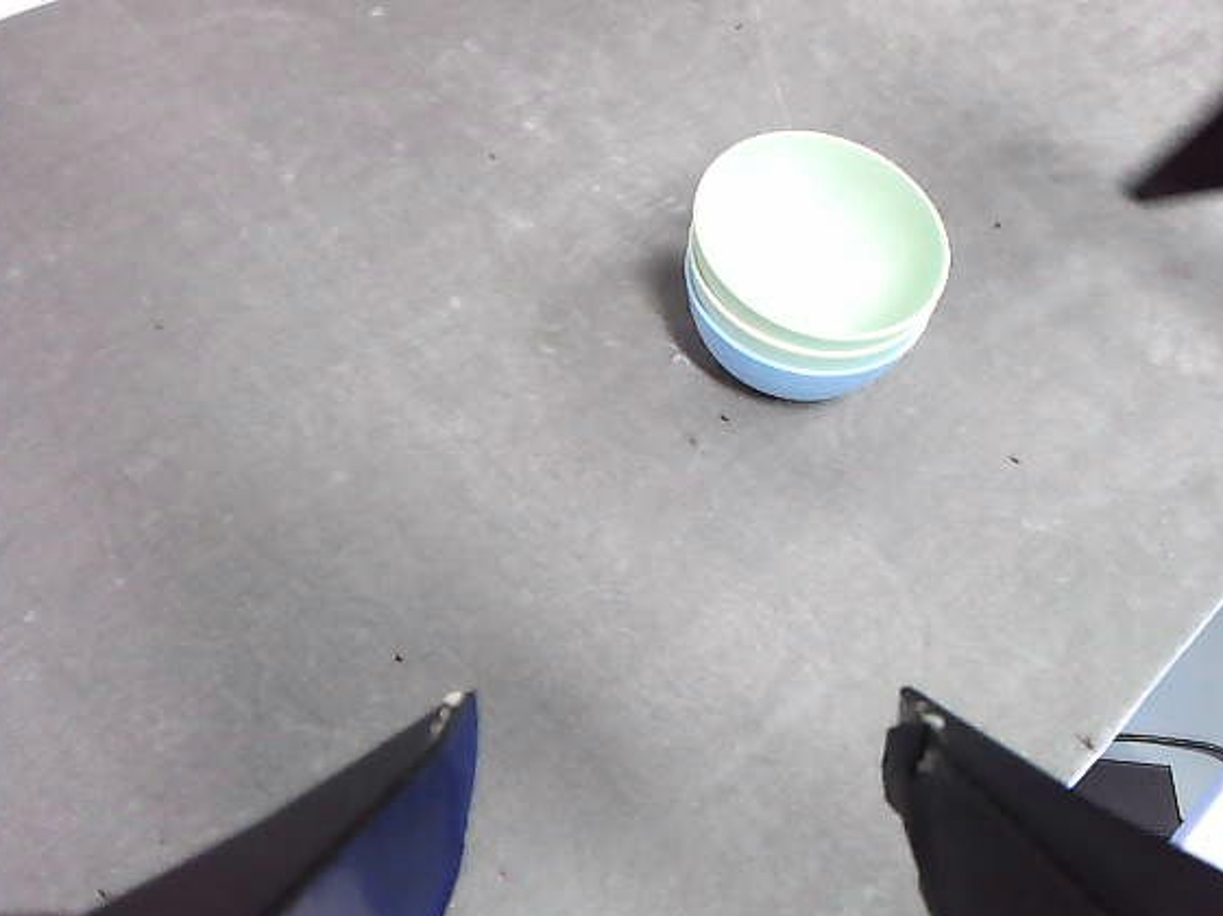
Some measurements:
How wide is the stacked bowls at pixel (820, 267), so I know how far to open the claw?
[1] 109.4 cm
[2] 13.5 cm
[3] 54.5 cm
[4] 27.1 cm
[2]
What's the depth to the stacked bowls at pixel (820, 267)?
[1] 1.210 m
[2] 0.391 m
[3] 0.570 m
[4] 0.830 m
[3]
